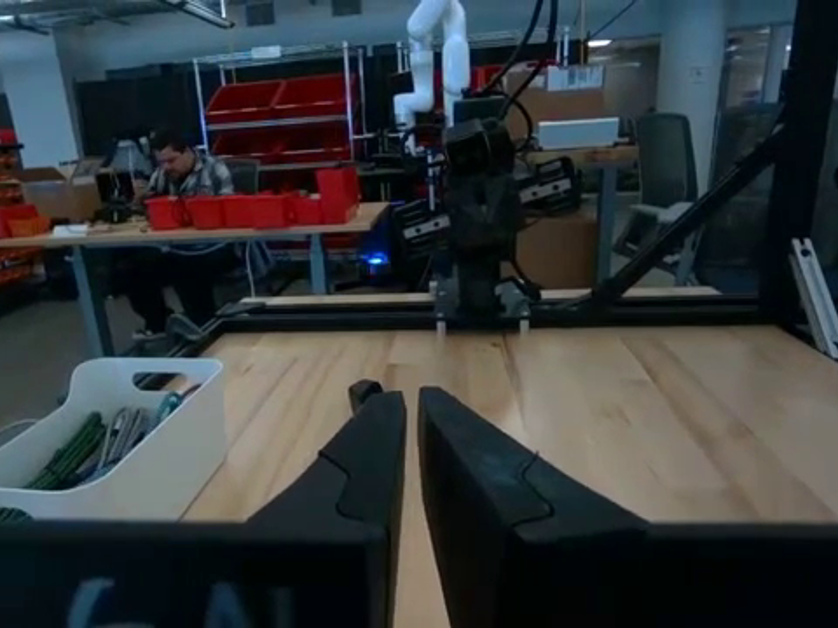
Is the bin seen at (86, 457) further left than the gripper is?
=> yep
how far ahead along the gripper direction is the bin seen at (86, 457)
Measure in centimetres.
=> The bin seen at (86, 457) is 28.4 centimetres ahead.
